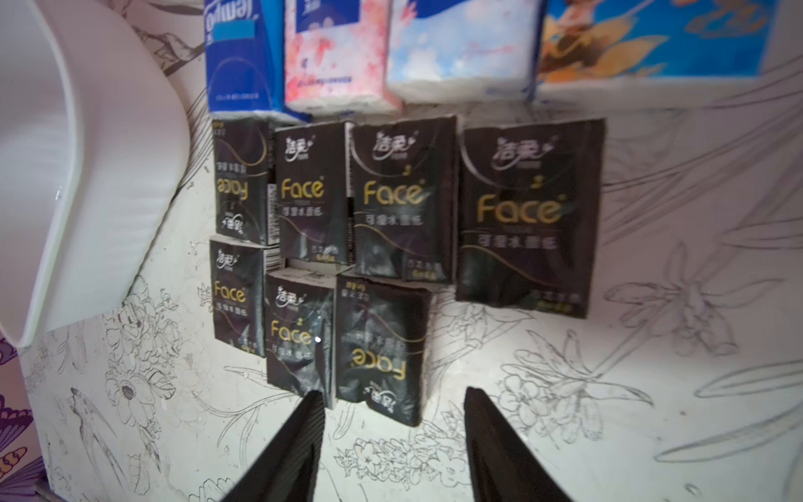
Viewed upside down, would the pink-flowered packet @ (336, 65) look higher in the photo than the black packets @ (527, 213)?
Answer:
no
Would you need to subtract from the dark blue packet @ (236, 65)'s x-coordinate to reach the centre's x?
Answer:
no
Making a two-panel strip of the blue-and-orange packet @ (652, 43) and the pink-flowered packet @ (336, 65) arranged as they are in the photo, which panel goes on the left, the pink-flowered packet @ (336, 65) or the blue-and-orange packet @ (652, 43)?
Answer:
the pink-flowered packet
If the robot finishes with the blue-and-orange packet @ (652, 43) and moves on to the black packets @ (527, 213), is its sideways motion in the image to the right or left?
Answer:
left
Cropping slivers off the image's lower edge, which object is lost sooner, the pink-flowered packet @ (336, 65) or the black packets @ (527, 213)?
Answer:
the black packets
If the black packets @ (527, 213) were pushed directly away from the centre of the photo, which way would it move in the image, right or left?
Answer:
right
